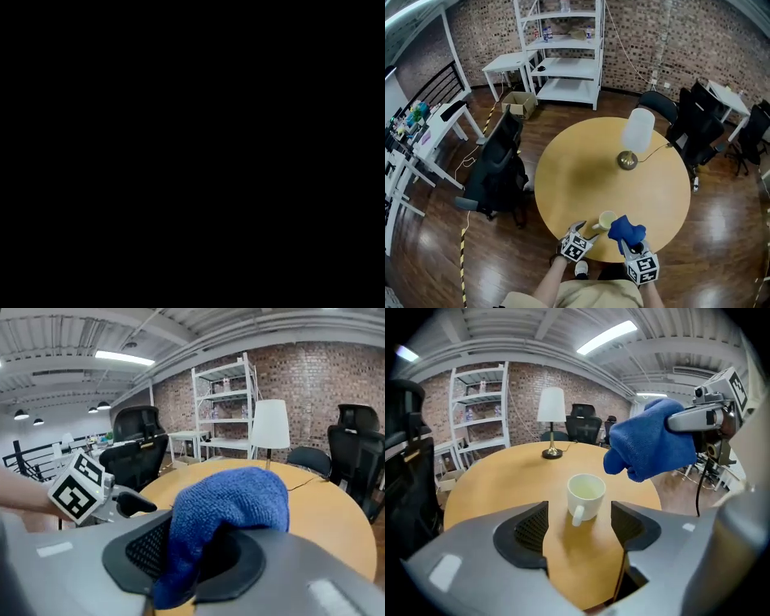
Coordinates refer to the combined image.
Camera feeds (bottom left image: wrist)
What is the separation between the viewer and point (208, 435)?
2719mm

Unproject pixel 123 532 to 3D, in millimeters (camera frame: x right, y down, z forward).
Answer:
(-38, 41, 59)

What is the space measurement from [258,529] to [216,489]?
3.9cm

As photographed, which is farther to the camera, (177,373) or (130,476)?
(177,373)

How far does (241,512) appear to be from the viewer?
0.246 ft

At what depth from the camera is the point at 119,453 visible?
0.584 meters

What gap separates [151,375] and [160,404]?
38.24 inches

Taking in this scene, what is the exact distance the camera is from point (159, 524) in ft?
0.257

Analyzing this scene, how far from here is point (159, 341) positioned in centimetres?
184.7

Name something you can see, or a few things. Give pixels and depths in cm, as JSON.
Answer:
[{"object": "blue cloth", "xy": [228, 504], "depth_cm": 7.7}]

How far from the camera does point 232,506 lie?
0.077m

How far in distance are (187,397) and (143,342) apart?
64.37 inches

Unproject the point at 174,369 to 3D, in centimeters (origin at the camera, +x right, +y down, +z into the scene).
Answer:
(-44.9, -239.6, 266.0)

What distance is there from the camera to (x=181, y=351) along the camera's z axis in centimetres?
195.4

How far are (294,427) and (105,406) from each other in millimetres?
5153

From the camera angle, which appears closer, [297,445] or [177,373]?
[297,445]

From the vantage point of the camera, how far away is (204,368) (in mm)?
2262

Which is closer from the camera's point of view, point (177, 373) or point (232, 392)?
point (232, 392)
